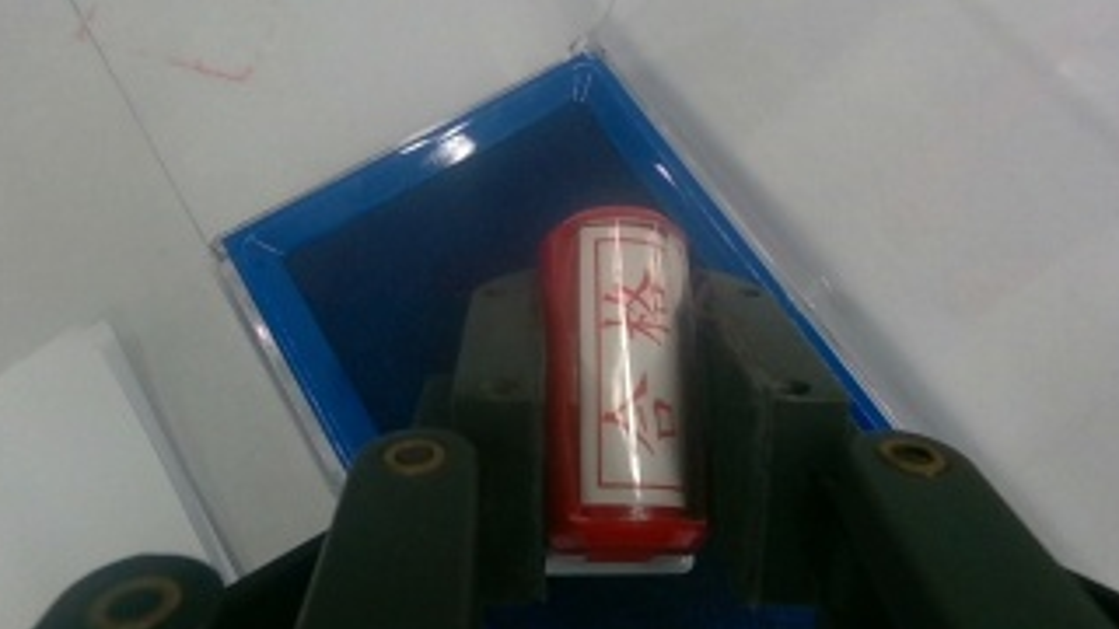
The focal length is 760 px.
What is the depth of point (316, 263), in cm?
13.9
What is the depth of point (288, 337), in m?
0.134
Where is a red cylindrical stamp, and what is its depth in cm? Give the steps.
Location: (613, 253)
Edges: (617, 207), (628, 560)
Apparent size = sqrt((628 - 617)^2 + (560 - 207)^2) = 353 px
Real size ≈ 4.3 cm
Depth = focal length * real size / apparent size = 760 * 4.3 / 353 = 9.3 cm
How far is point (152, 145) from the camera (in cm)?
16.5
